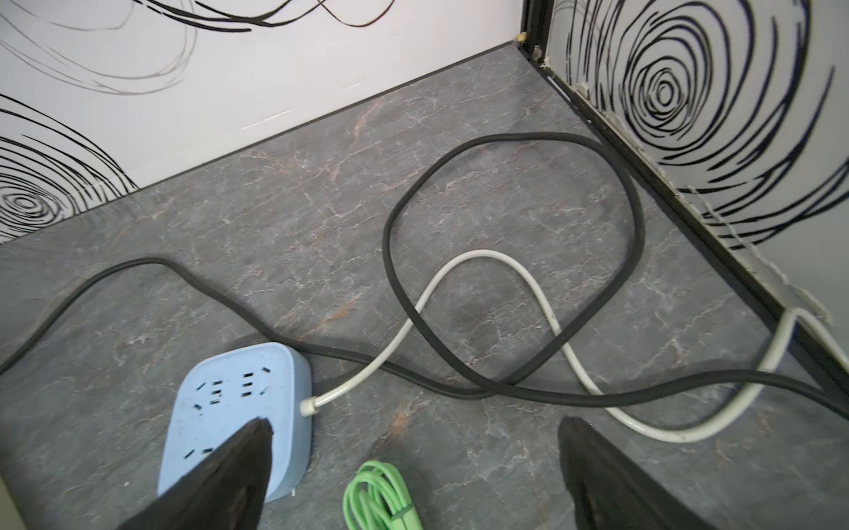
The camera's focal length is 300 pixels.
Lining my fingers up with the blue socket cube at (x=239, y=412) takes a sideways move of twelve centimetres left.
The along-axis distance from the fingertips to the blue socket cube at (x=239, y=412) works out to eight centimetres.
